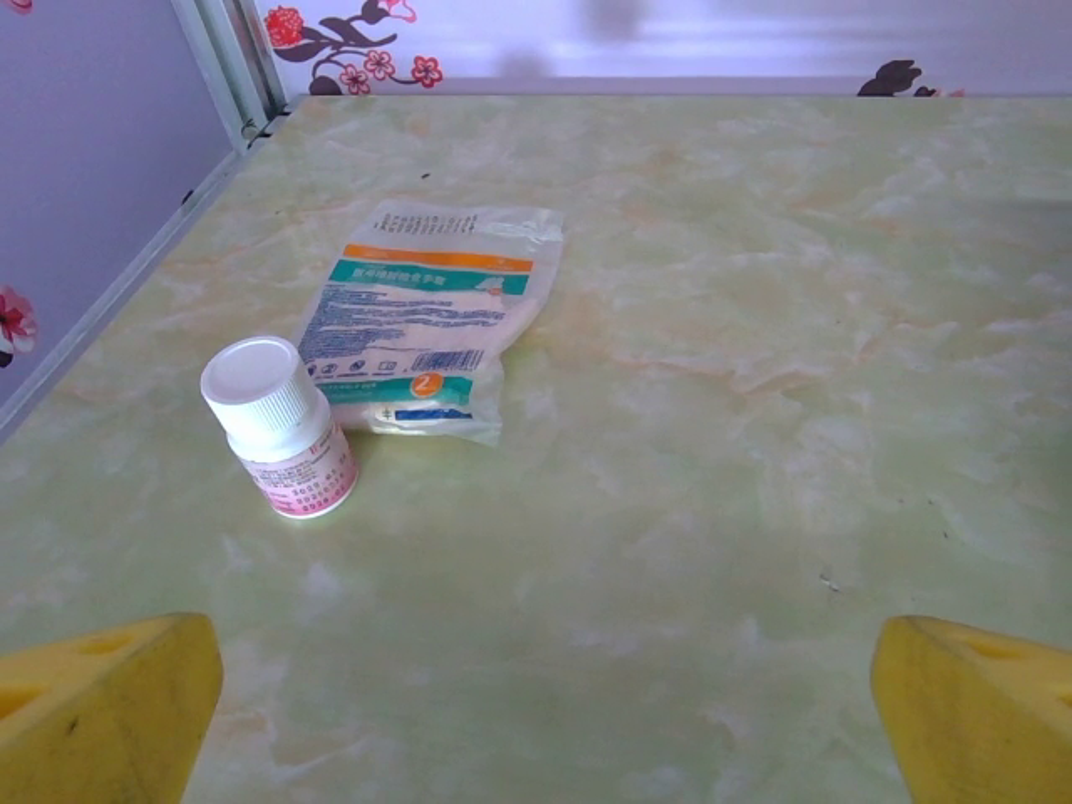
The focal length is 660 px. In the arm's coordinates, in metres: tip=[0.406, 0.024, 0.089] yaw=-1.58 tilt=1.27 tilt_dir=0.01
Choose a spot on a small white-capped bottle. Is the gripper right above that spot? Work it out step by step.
Small white-capped bottle: pixel (278, 429)
Going straight down, the gripper lands at: (561, 759)
Gap right in the image ≈ -0.071 m
Gap up in the image ≈ 0.066 m
Image right, in the arm's axes = (cos(yaw), sin(yaw)) = (cos(-1.58), sin(-1.58)) = (-0.009, -1.000)
Image up, in the arm's axes = (-sin(yaw), cos(yaw)) = (1.000, -0.009)
Move = gap right × image right + gap up × image up = -0.071 × (-0.009, -1.000) + 0.066 × (1.000, -0.009) = (0.067, 0.070) m
New position = tip + move = (0.406, 0.024) + (0.067, 0.070) = (0.473, 0.094) m
Length of the move = √(0.067² + 0.070²) = 0.097 m
Lined up (within 0.02 m)? 0.097 ≥ 0.02, so no
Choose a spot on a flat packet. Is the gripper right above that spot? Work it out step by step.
Flat packet: pixel (431, 314)
Going straight down, the gripper lands at: (561, 759)
Gap right in the image ≈ -0.046 m
Gap up in the image ≈ 0.148 m
Image right, in the arm's axes = (cos(yaw), sin(yaw)) = (cos(-1.58), sin(-1.58)) = (-0.009, -1.000)
Image up, in the arm's axes = (-sin(yaw), cos(yaw)) = (1.000, -0.009)
Move = gap right × image right + gap up × image up = -0.046 × (-0.009, -1.000) + 0.148 × (1.000, -0.009) = (0.148, 0.045) m
New position = tip + move = (0.406, 0.024) + (0.148, 0.045) = (0.554, 0.069) m
Length of the move = √(0.148² + 0.045²) = 0.155 m
Lined up (within 0.02 m)? 0.155 ≥ 0.02, so no
